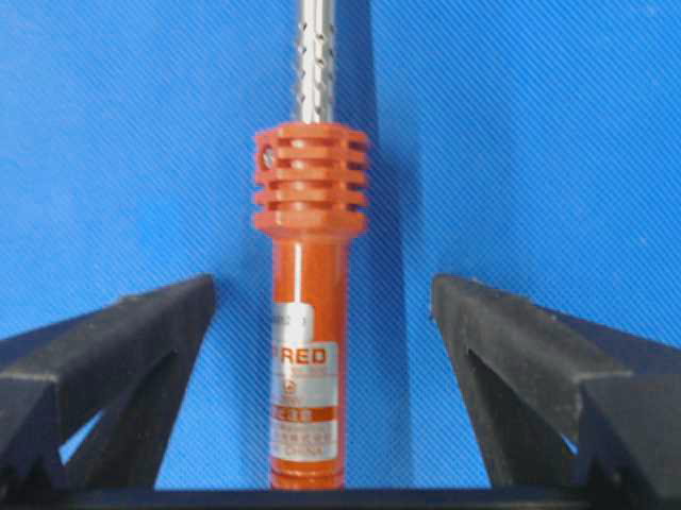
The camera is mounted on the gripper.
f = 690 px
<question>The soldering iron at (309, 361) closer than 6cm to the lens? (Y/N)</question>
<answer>N</answer>
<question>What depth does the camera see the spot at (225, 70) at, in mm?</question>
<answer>151mm</answer>
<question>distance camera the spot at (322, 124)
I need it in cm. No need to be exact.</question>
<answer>13cm</answer>
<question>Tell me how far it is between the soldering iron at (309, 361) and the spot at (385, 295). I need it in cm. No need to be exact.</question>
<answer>3cm</answer>
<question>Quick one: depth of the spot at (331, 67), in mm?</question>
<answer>148mm</answer>
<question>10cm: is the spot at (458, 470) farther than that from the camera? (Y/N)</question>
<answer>Y</answer>
